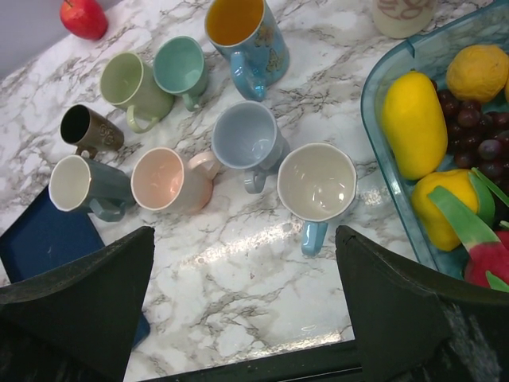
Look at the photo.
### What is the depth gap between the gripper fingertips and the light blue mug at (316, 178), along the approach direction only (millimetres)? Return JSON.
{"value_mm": 151}

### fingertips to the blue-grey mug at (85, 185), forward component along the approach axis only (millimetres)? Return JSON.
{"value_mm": 237}

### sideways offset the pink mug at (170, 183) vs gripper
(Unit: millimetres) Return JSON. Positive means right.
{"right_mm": -131}

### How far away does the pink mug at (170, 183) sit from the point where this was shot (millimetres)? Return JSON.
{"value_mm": 505}

